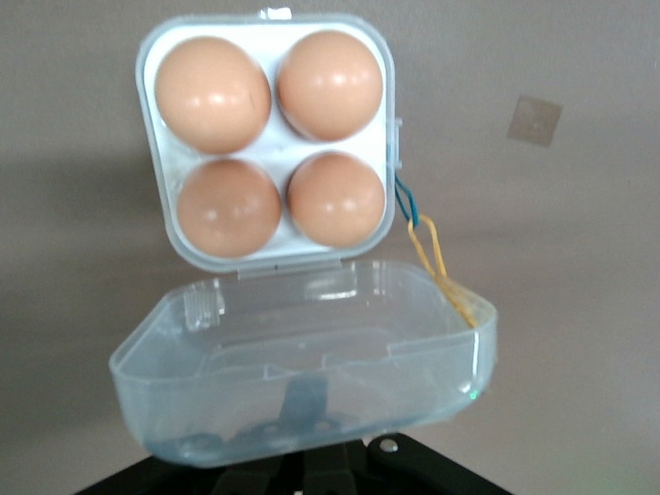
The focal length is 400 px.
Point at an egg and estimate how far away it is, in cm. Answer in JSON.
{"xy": [211, 90], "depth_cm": 13.7}
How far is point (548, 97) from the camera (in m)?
0.222
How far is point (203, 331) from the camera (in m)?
0.171
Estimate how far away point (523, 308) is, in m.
0.270
